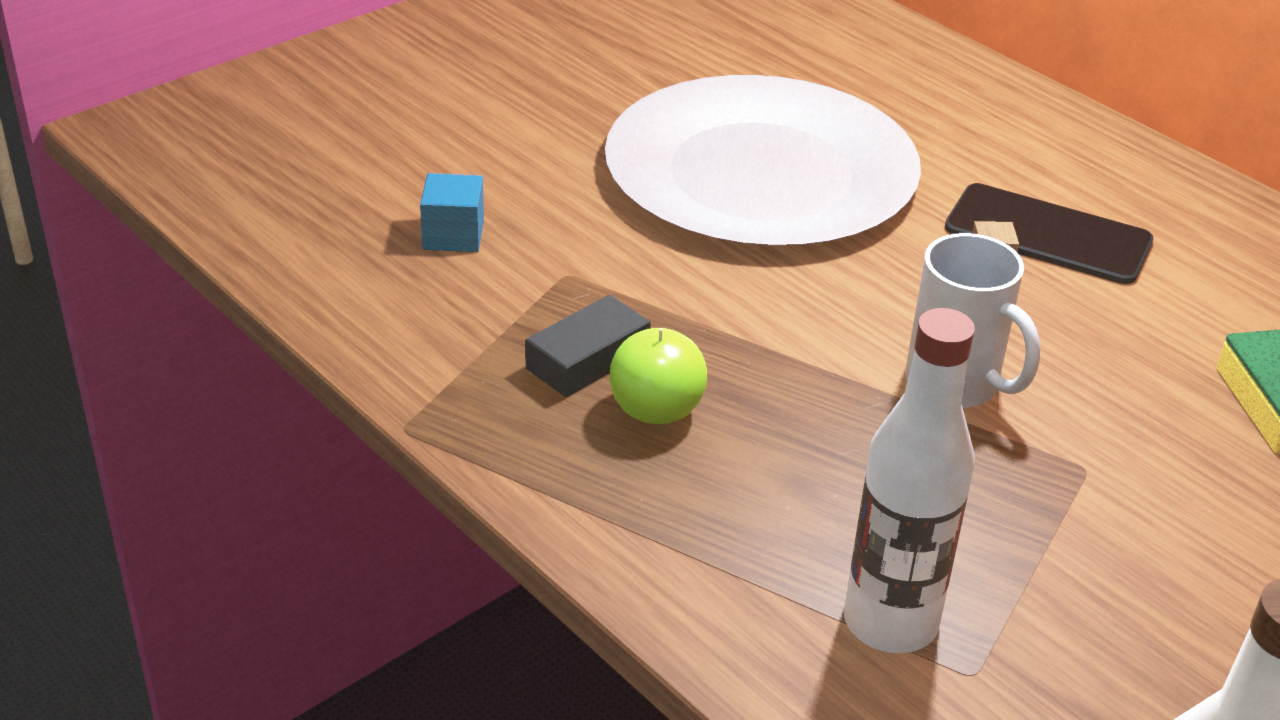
Prompt: Please give distance of the plate located at (x=762, y=159) from the bottle located at (x=914, y=496). Use a full sentence.
Response: Measured in 3D, the distance from the plate located at (x=762, y=159) to the bottle located at (x=914, y=496) is 1.9 ft.

Prompt: Tell me if the block located at (x=582, y=345) is nearer to the camera than 3 ft. True or false?
Response: False.

Prompt: Let me know how far beyond the bottle located at (x=914, y=496) the phone located at (x=1056, y=232) sits along the viewing direction. Use a full sentence.
Response: Measured from the camera, the phone located at (x=1056, y=232) sits behind the bottle located at (x=914, y=496) by 1.4 ft.

Prompt: The phone located at (x=1056, y=232) is how far from the block located at (x=582, y=345)? Use a full sentence.
Response: The distance separating the block located at (x=582, y=345) and the phone located at (x=1056, y=232) is roughly 1.4 ft.

Prompt: Looking at this photo, is the plate located at (x=762, y=159) or point (x=615, y=337) farther from where the picture was taken? Use a full sentence.
Response: Of the plate located at (x=762, y=159) and point (x=615, y=337), the more remote from the camera is the plate located at (x=762, y=159).

Prompt: Estimate the depth separation of point (x=179, y=262) relative to point (x=686, y=573). Use a full sentence.
Response: The depth of point (x=179, y=262) minus the depth of point (x=686, y=573) comes out to 0.9 ft.

Prompt: Work out how far point (x=692, y=51) is from point (x=615, y=337). Use a full sentence.
Response: A string stretched from point (x=692, y=51) to point (x=615, y=337) would measure 1.6 ft.

